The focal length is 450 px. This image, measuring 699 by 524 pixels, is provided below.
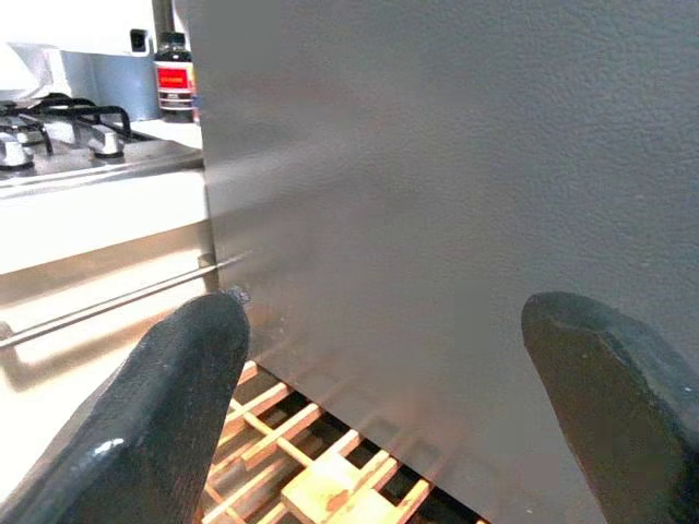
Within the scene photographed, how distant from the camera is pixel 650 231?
0.590ft

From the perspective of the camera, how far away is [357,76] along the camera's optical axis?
246mm

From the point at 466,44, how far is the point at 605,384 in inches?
6.97

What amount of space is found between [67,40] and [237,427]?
0.464 m

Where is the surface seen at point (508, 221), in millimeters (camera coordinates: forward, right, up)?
(217, 76, 21)

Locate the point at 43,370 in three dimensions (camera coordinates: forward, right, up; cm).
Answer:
(36.5, -25.6, -8.8)

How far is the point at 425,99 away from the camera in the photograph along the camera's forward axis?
22.4 cm

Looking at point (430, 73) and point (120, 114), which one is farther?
point (120, 114)

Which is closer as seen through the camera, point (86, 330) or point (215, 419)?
point (215, 419)

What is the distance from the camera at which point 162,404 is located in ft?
0.199

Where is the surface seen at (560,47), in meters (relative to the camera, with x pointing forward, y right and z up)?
(0.178, 0.083, 0.087)

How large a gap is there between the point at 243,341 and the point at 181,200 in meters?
0.335

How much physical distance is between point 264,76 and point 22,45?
410 millimetres

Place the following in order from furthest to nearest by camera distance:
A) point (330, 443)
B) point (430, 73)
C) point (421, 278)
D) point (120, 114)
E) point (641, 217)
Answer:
point (120, 114)
point (330, 443)
point (421, 278)
point (430, 73)
point (641, 217)

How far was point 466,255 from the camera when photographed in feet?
0.787

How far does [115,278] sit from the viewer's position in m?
0.385

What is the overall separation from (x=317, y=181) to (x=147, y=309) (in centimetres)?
23.0

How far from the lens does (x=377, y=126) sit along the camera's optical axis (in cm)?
24.9

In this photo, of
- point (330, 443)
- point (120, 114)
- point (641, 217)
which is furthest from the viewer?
point (120, 114)

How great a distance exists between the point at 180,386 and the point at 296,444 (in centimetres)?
32.5

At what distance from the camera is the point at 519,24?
184 millimetres

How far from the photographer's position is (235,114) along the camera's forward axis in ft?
1.084

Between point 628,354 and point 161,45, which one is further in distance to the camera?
point 161,45
